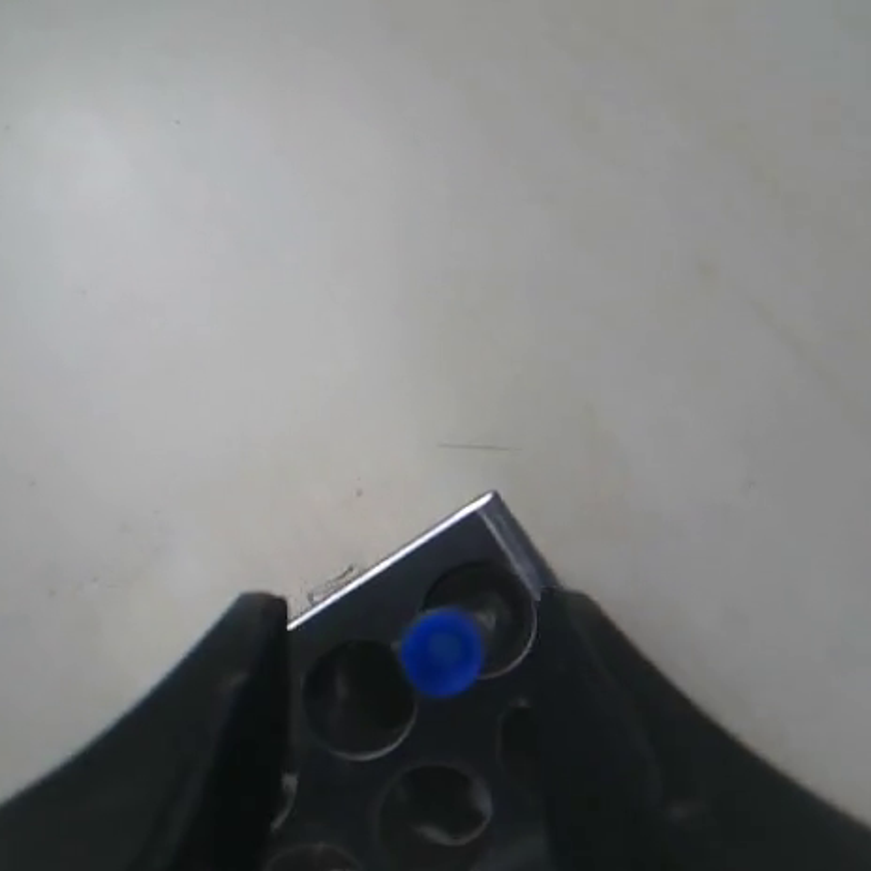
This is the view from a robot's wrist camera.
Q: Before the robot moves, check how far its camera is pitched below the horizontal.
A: Around 76°
